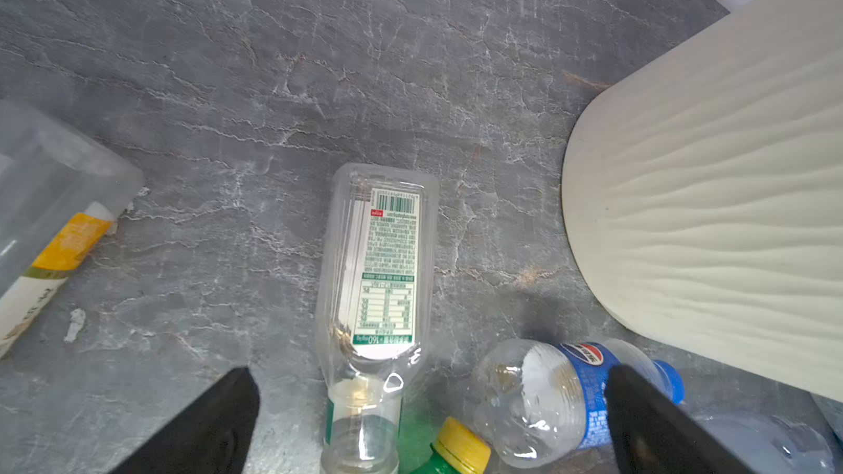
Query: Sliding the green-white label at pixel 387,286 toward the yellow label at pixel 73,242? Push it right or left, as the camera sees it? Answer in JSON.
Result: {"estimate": "left"}
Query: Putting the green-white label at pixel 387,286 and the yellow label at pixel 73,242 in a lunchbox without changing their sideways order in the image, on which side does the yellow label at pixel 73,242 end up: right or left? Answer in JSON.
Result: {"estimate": "left"}
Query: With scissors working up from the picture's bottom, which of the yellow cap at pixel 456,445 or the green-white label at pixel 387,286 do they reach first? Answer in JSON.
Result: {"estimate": "the yellow cap"}
